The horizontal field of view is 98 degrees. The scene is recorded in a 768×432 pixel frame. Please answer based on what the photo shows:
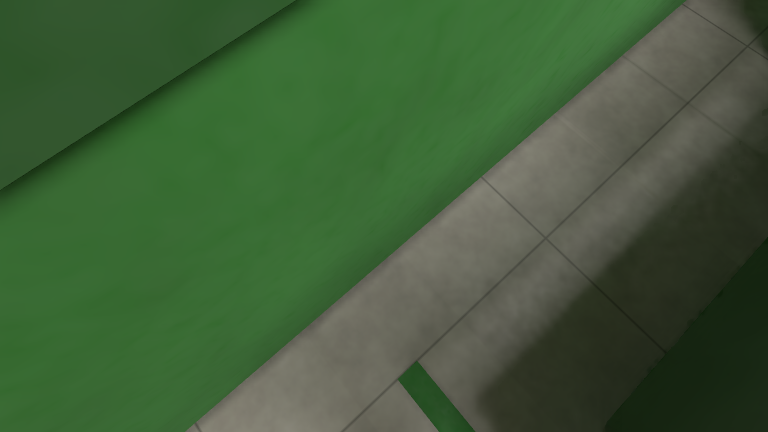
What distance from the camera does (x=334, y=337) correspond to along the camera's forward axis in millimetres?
1589

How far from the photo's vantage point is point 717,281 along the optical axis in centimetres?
161.8

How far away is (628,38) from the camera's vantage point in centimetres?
169.6

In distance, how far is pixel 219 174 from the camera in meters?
0.388

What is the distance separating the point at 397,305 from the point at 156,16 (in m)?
1.534

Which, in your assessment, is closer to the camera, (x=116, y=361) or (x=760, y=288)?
(x=116, y=361)

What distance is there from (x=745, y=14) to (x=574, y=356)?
7.900ft

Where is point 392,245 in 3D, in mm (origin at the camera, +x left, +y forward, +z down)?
(-39, 1532, 134)

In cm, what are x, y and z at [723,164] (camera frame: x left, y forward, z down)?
(-181.3, 179.7, -27.5)

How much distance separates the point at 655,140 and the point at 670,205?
1.242 ft

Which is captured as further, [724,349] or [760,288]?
[760,288]

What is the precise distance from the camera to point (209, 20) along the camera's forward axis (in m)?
0.233

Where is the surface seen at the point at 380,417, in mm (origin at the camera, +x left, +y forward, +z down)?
(15, 1484, 888)

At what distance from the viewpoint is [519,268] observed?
5.452 feet

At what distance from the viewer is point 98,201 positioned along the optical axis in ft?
1.002

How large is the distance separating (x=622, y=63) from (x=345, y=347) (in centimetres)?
225.5

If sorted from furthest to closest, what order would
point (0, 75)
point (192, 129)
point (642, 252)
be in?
point (642, 252), point (192, 129), point (0, 75)

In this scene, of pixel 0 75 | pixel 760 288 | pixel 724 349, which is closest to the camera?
pixel 0 75

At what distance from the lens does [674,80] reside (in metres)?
1.963

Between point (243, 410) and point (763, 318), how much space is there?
2063 millimetres

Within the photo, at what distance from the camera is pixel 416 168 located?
2.935ft

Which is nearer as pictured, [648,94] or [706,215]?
[706,215]

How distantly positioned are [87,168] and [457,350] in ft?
5.103
